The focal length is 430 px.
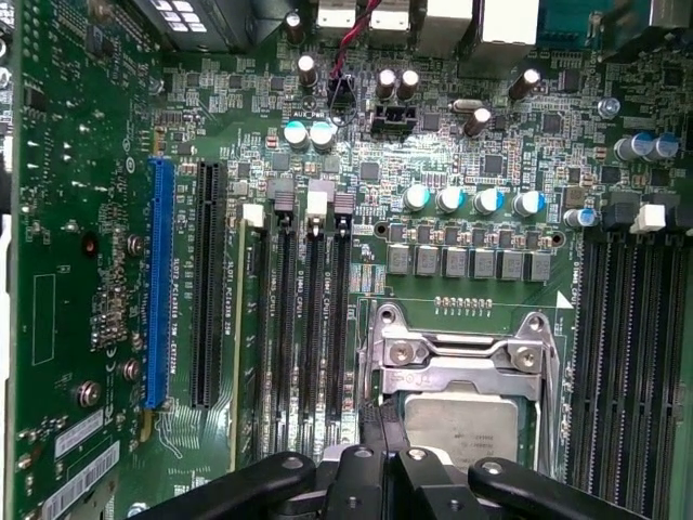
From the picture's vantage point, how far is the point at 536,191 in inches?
6.00

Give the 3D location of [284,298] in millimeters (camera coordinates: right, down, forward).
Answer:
(-22, 11, 159)

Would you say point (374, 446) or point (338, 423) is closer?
point (374, 446)

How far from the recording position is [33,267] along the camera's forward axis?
9.5cm

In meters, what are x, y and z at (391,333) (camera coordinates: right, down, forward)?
(0.018, 0.024, 0.160)

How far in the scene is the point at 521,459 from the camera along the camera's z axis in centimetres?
16.2

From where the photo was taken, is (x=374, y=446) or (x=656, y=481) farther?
(x=656, y=481)

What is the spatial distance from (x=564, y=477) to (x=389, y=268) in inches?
4.15

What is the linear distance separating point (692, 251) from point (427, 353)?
0.105 metres

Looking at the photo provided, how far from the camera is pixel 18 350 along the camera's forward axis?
0.303 feet

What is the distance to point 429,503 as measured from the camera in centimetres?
8.6

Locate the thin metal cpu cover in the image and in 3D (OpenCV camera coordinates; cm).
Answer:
[461, 359], at (4.3, 3.4, 15.9)

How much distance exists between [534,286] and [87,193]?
0.151m

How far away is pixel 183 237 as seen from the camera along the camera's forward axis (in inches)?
6.39

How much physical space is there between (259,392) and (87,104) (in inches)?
4.23

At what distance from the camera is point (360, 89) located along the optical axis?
15.9 centimetres

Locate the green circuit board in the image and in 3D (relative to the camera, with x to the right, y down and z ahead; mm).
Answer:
(97,217), at (-68, -14, 118)

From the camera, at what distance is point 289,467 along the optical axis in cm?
10.2
